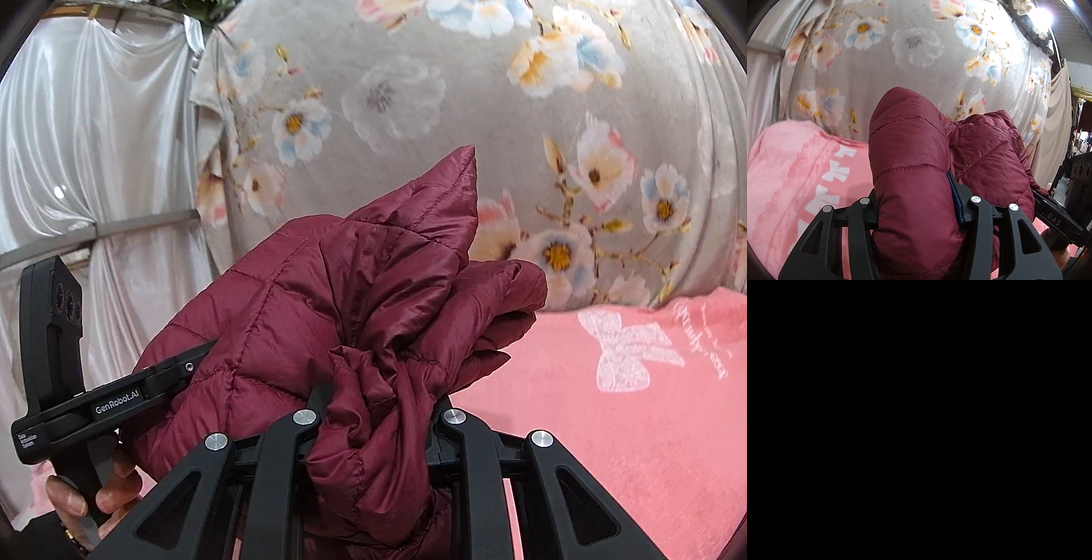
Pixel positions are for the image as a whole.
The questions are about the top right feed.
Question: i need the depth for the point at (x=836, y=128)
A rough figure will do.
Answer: 21 inches.

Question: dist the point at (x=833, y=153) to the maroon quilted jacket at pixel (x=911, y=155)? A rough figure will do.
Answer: 20 inches.

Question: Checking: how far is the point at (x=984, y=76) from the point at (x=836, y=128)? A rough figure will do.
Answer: 32 inches.

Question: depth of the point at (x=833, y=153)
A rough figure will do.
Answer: 19 inches.

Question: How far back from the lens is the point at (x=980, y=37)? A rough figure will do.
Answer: 19 inches.

